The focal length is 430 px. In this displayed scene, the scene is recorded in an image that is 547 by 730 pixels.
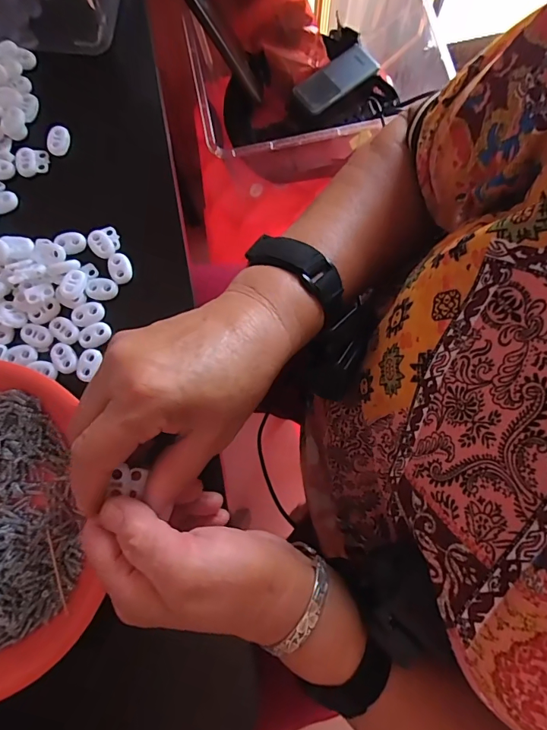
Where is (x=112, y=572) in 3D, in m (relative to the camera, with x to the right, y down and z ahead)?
(-0.077, 0.099, 0.203)

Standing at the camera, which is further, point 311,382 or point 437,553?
point 311,382

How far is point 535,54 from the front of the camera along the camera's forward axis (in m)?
0.191

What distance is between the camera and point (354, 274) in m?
0.276

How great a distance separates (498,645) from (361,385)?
0.488 feet

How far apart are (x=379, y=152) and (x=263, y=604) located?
0.934 ft

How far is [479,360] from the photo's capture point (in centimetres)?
18.9

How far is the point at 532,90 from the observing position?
0.615ft

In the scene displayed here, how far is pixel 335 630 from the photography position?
8.25 inches

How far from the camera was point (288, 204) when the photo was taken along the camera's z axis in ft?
2.057

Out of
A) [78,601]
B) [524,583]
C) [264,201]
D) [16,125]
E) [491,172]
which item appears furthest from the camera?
[264,201]

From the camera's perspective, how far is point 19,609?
0.837 ft

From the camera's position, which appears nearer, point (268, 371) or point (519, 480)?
point (519, 480)

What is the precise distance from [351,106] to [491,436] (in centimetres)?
61.6

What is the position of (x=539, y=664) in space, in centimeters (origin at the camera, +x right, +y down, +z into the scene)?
(10.4, 11.7, 16.7)

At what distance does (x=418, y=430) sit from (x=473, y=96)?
0.177 m

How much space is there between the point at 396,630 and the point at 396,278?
0.227 metres

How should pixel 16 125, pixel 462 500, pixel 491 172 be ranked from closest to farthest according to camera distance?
pixel 462 500
pixel 491 172
pixel 16 125

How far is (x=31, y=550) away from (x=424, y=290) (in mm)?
280

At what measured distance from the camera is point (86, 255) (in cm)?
30.6

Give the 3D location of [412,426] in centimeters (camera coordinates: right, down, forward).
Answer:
(7.3, 3.2, 22.2)

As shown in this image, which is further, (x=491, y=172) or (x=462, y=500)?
(x=491, y=172)

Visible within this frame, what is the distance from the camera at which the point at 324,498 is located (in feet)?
1.250
